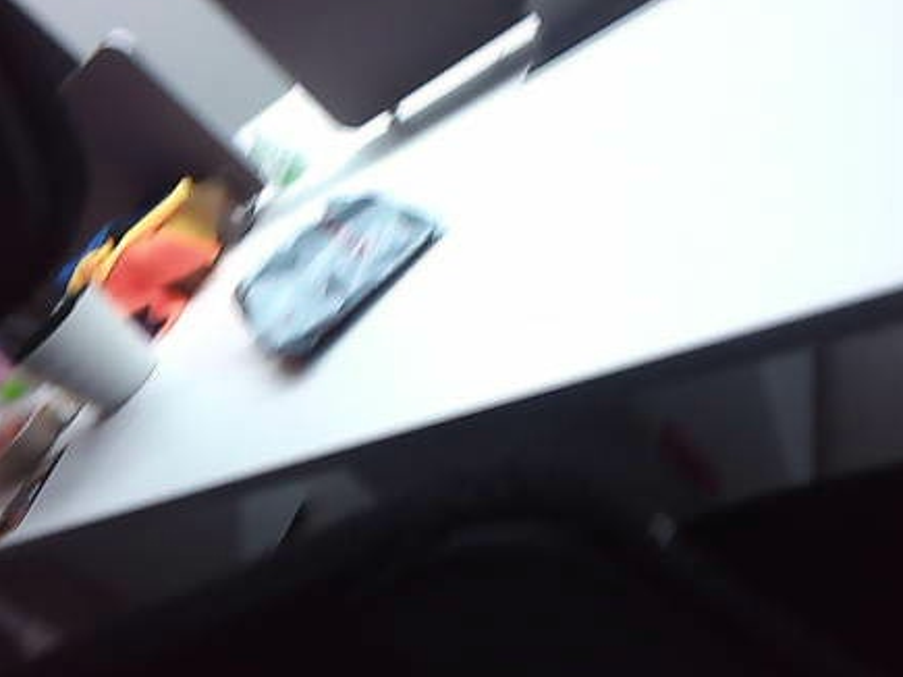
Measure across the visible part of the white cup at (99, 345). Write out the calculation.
Real span ≈ 13.4 cm
Endpoints: (68, 390), (121, 316)
Span in the image = √((121 − 68)² + (390 − 316)²) = 91 px
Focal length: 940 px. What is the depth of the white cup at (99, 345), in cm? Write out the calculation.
Depth = focal length × real span ÷ span in the image = 940 × 13.4 ÷ 91 = 138.4 cm
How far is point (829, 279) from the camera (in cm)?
50.6
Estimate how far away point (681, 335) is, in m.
0.562
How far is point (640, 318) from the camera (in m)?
0.608
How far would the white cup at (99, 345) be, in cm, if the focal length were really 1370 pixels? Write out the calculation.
Depth = focal length × real span ÷ span in the image = 1370 × 13.4 ÷ 91 = 201.7 cm
